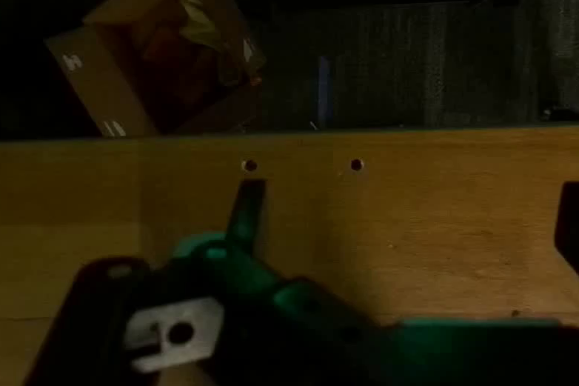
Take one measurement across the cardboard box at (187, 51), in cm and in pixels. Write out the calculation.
Physical span ~ 39.0 cm
Edges: (89, 113), (243, 17)
Span in pixels = sqrt((243 - 89)**2 + (113 - 17)**2) = 181 px
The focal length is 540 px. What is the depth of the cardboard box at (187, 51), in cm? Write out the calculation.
Depth = focal length * physical span / span in pixels = 540 * 39.0 / 181 = 116.4 cm
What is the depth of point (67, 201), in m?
0.425
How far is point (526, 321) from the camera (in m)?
0.412
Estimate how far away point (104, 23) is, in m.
1.194
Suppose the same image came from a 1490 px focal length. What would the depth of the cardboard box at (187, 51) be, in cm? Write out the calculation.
Depth = focal length * physical span / span in pixels = 1490 * 39.0 / 181 = 321.0 cm
